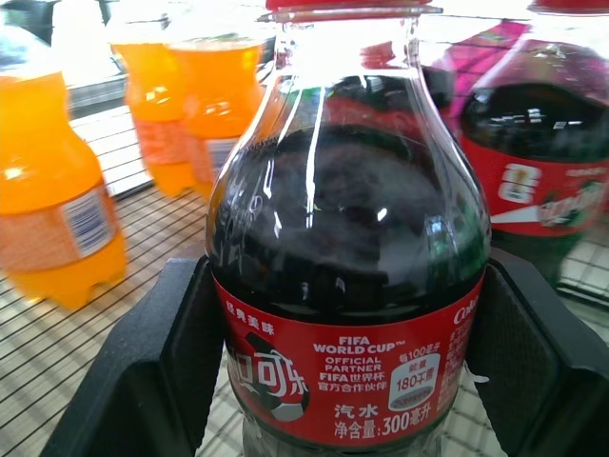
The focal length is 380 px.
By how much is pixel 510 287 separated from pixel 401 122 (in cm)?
3.7

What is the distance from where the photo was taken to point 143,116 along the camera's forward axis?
0.274 meters

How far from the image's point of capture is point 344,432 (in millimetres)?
68

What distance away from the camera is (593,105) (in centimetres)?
12.7

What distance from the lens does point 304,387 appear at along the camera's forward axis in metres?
0.065

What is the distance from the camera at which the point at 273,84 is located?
72 mm

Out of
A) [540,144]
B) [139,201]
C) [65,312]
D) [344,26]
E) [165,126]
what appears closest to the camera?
[344,26]

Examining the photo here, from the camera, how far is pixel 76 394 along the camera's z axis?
0.181 feet

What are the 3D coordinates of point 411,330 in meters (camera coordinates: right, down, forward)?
(0.018, 0.017, 0.061)

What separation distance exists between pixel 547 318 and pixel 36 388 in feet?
0.701

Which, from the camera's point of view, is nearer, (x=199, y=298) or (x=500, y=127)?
(x=199, y=298)

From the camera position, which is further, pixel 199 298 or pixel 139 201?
pixel 139 201

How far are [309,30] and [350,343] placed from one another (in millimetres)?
52

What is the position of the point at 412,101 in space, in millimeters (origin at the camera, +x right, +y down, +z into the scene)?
(20, -23, 68)

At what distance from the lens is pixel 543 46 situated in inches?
5.22

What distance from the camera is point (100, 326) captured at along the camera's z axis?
0.697 feet

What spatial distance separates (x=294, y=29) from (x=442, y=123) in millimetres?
33

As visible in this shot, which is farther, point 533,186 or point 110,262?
point 110,262

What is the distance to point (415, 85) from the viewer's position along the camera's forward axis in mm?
68

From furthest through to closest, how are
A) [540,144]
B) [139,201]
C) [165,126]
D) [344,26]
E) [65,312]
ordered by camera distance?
[139,201]
[165,126]
[65,312]
[540,144]
[344,26]

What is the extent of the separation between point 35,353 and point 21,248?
0.059 meters

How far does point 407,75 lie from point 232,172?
37mm

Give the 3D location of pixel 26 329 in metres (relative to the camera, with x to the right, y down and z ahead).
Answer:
(-0.155, 0.058, 0.210)
